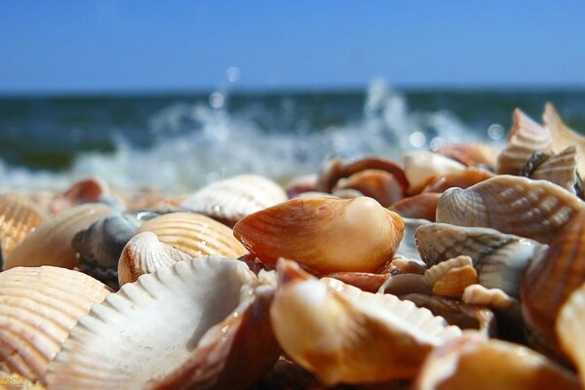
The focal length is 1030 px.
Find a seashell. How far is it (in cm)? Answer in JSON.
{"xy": [350, 330], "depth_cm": 14.3}
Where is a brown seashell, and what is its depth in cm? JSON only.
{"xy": [324, 234], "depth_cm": 18.0}
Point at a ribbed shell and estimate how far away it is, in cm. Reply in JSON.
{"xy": [195, 235], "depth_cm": 21.1}
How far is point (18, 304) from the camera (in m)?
0.177
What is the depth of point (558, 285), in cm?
15.1
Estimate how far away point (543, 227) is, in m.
0.174
